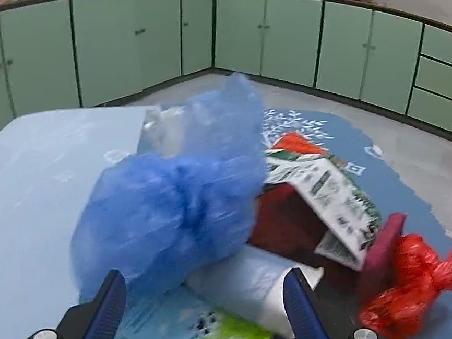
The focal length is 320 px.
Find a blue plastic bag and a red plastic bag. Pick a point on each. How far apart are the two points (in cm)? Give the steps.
Blue plastic bag: at (158, 218), depth ~ 14.6 cm
Red plastic bag: at (396, 313), depth ~ 16.2 cm
Gap in the image plane ~ 15.4 cm
Depth gap = 16.2 - 14.6 = 1.6 cm
Total distance = sqrt(gap in the image plane**2 + depth gap**2) = sqrt(15.4**2 + 1.6**2) = 15.5 cm
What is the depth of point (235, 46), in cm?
242.5
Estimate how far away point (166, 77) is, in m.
2.217
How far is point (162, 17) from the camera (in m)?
1.954
